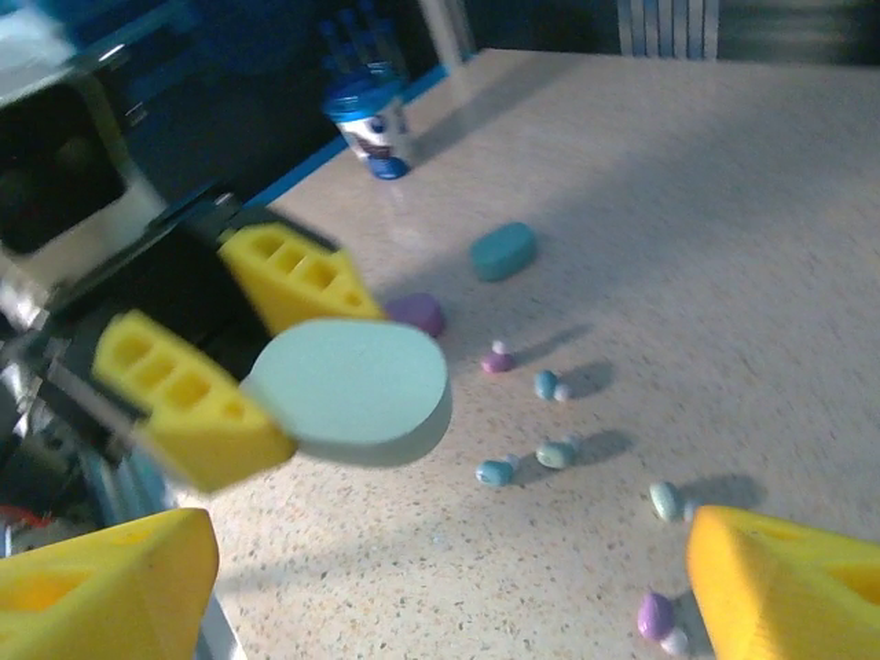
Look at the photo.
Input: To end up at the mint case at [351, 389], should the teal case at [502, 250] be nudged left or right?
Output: Left.
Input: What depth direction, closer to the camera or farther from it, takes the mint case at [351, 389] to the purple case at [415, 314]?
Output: Farther.
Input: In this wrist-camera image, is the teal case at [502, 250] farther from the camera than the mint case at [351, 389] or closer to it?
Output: Farther.
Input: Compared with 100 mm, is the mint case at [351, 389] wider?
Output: Nope.
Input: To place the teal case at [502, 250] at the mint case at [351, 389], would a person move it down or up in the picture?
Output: Down.
